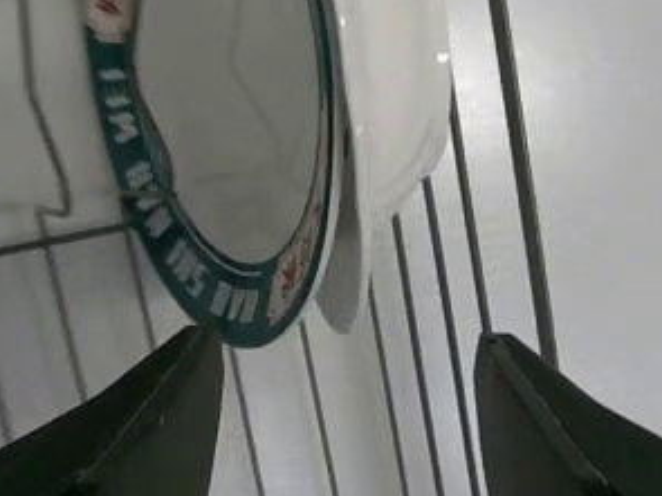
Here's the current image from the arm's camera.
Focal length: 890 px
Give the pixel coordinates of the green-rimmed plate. (216, 52)
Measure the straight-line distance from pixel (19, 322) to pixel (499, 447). approx. 281 millimeters
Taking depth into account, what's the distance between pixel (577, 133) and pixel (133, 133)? approx. 199 millimeters
